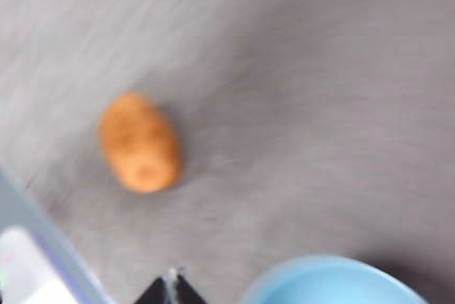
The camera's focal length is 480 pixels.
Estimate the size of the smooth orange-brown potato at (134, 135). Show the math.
Actual size ≈ 8.9 cm
Edges: (114, 101), (164, 187)
Apparent size = √((164 - 114)² + (187 - 101)²) = 99 px
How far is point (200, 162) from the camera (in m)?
0.421
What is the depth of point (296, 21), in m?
0.420
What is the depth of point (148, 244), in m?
0.418
